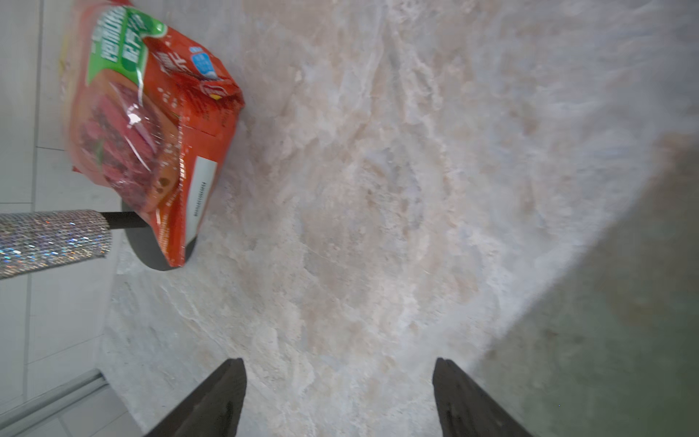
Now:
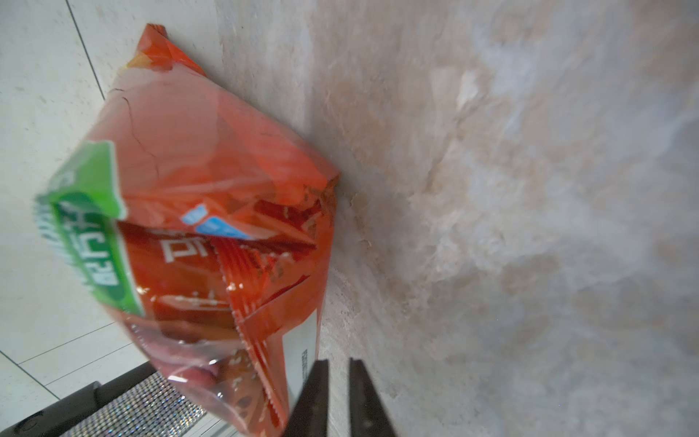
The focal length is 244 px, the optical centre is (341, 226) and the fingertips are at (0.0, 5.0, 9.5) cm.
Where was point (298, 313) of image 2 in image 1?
[209, 152]
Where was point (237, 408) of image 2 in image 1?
[157, 183]
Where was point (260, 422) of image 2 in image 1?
[166, 206]
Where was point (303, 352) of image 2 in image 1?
[203, 183]
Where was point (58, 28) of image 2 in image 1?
out of view
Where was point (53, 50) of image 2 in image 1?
out of view
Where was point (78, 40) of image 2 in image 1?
out of view
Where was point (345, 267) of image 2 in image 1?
[235, 164]
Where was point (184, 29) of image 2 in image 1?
out of view
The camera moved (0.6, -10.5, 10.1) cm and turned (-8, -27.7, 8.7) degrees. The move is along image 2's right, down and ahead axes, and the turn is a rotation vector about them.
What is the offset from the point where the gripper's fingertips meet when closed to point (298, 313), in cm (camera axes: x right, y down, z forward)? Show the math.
In image 1: (209, 152)
Lens distortion: small, but non-square pixels can throw off triangulation
Depth ≈ 9.3 cm
Right of the camera ≈ -1.6 cm
Down from the camera ≈ 3.1 cm
From the fingertips = (right, down, depth) − fingertips = (-1.6, 3.1, 9.3) − (0.0, 5.0, 9.5) = (-1.6, -1.9, -0.2) cm
Would the fingertips close on that exact spot? no
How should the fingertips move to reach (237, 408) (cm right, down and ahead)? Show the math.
In image 1: (157, 183)
Lens distortion: small
With the camera's turn undone = (157, 183) rotated by (8, 27.7, -8.7) degrees = (293, 174)
Shift in y = 174 − 408 = -234 px
Pixels from centre = 174 − 226 = -52 px
Depth = (focal length × move down − pixels from centre × move ahead) / shift = (244 × (-10.5) − (-52) × 10.1) / (-234) = (-2562 − (-525.2)) / (-234) = -2036.8 / (-234) = 8.7 cm
Right of the camera ≈ -3.7 cm
Down from the camera ≈ 6.1 cm
From the fingertips = (right, down, depth) − fingertips = (-3.7, 6.1, 8.7) − (0.0, 5.0, 9.5) = (-3.7, 1.1, -0.8) cm
Would the fingertips close on that exact spot? maybe
